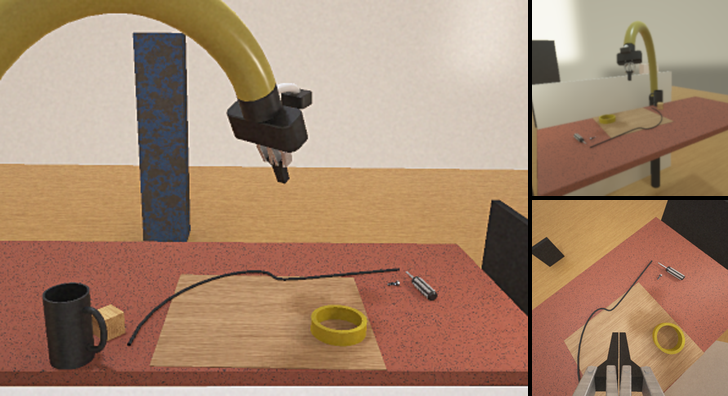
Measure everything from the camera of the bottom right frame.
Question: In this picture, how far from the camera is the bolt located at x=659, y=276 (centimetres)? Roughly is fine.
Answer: Approx. 39 centimetres.

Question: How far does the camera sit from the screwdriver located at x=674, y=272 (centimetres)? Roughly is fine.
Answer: Approx. 38 centimetres.

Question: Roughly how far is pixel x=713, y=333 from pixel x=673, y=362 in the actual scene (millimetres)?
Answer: Approx. 167 millimetres.

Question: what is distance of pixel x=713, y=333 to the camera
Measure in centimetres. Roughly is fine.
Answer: Approx. 35 centimetres.

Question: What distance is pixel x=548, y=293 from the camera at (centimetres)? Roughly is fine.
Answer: Approx. 121 centimetres.

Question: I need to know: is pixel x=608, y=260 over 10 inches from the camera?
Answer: Yes.

